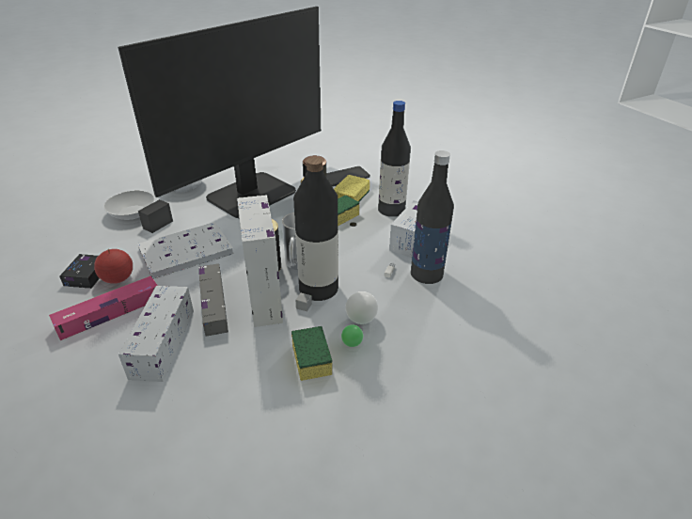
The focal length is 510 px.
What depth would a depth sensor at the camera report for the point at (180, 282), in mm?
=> 1152 millimeters
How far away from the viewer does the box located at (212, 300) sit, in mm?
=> 1048 millimeters
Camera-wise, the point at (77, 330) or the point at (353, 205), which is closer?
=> the point at (77, 330)
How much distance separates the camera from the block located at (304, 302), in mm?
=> 1064 millimeters
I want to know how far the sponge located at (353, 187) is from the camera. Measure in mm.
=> 1434 millimeters
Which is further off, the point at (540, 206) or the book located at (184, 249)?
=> the point at (540, 206)
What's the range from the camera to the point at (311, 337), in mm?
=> 963 millimeters
